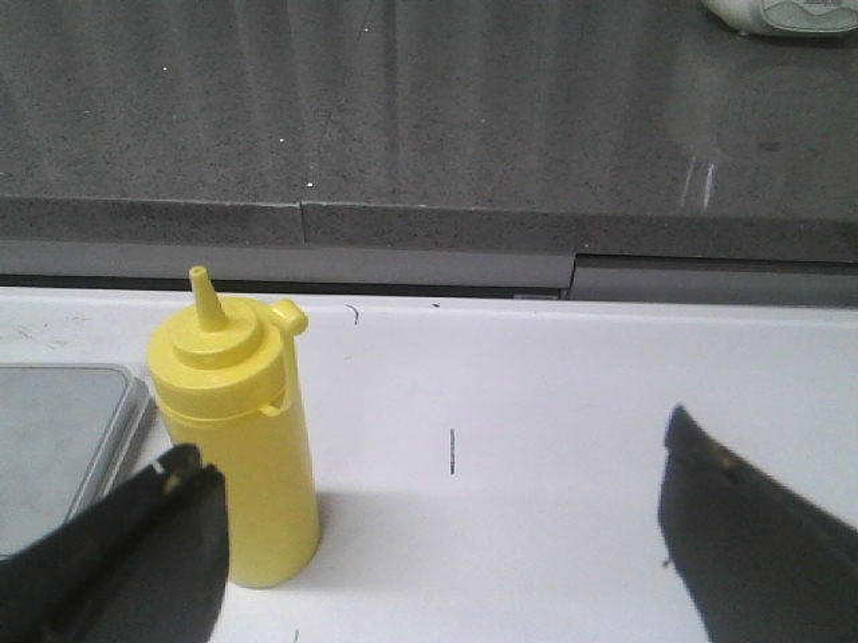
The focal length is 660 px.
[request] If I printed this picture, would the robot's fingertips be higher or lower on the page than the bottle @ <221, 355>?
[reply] In the picture, the robot's fingertips appear lower than the bottle @ <221, 355>.
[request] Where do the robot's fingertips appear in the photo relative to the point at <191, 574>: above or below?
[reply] The robot's fingertips appear above the point at <191, 574> in the photo.
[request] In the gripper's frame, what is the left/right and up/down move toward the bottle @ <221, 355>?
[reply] Move the gripper 8.8 centimetres left and 4.4 centimetres down.
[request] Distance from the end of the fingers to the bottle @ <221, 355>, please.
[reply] The bottle @ <221, 355> is 17.8 centimetres away.
